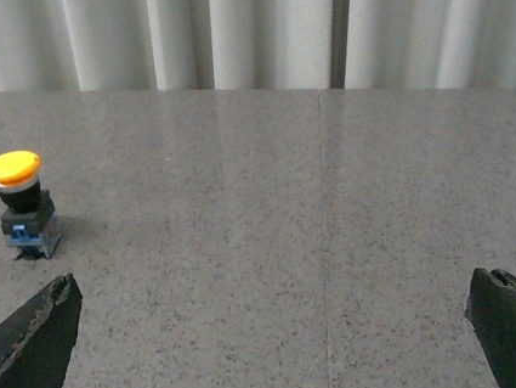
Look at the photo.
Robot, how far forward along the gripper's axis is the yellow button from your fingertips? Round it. Around 22 cm.
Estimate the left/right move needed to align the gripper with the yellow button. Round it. Left: 15 cm.
